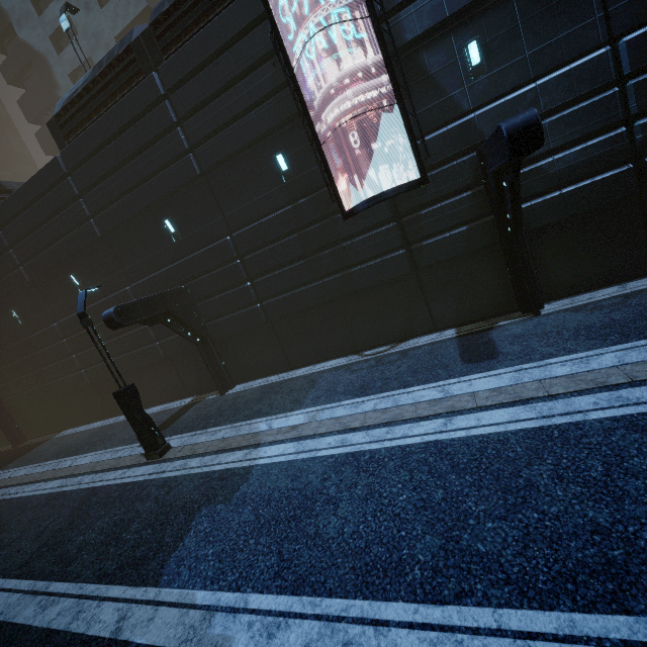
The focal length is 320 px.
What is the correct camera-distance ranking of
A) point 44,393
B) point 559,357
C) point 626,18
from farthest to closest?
point 44,393 > point 626,18 > point 559,357

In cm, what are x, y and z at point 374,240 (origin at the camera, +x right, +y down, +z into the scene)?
(170, -278, 1077)

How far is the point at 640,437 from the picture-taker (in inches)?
177

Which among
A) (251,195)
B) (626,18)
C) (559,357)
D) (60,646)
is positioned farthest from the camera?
(251,195)

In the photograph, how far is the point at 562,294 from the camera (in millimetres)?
9828

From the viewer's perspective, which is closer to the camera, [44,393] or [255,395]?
[255,395]

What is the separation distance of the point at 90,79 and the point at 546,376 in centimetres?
1814

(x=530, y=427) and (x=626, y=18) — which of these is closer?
(x=530, y=427)

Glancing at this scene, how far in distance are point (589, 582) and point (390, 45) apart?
1182cm

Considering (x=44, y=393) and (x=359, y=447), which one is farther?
(x=44, y=393)

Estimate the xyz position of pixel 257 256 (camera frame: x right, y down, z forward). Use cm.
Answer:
(-251, -255, 1225)

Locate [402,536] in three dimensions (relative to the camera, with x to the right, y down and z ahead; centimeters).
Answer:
(110, 294, 447)

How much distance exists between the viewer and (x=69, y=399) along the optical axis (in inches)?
753

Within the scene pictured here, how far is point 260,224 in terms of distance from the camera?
1181cm

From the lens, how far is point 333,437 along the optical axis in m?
7.58

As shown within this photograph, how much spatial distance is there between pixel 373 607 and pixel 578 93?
11.7 metres

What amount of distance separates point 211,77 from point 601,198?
12278 mm

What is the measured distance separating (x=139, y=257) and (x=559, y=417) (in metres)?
15.6

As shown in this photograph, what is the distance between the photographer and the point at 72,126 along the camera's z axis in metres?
13.3

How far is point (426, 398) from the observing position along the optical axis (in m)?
7.58

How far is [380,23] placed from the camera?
356 inches

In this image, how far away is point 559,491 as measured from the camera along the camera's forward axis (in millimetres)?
4203

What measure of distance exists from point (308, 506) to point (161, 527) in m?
3.52
